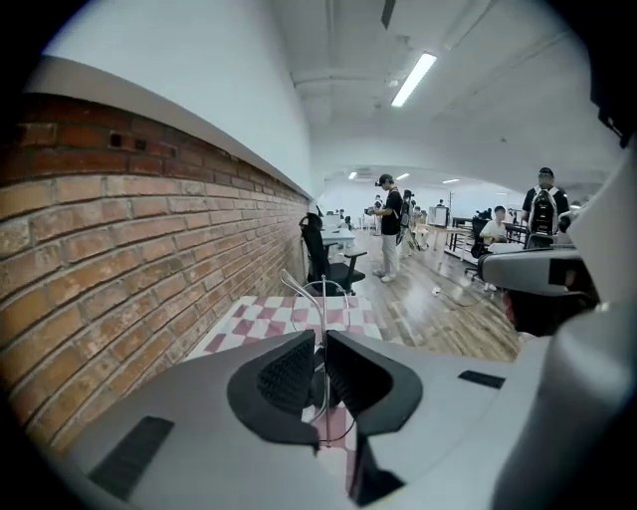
<question>Estimate how far from the lens the spot at pixel x=318, y=272 is. I need it in meters.</question>
<answer>That's 1.49 meters.</answer>
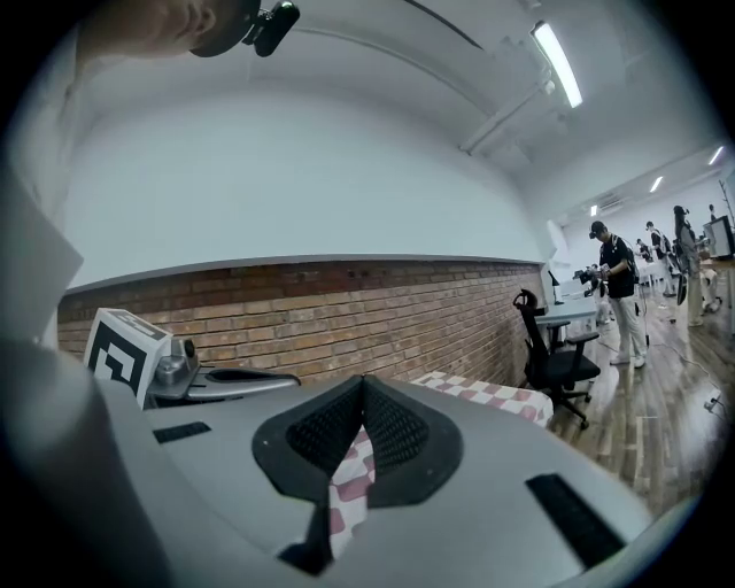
<question>Estimate how far from the lens the spot at pixel x=420, y=365 is. I need it in meters.</question>
<answer>That's 0.92 meters.</answer>
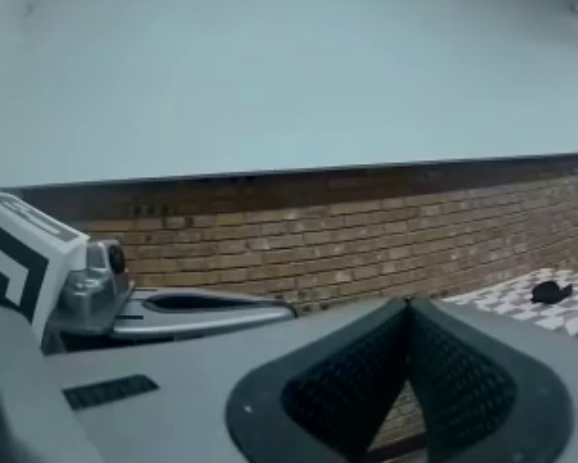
<question>Estimate how far from the lens the spot at pixel x=497, y=225 is. I need it in meters.</question>
<answer>That's 1.24 meters.</answer>
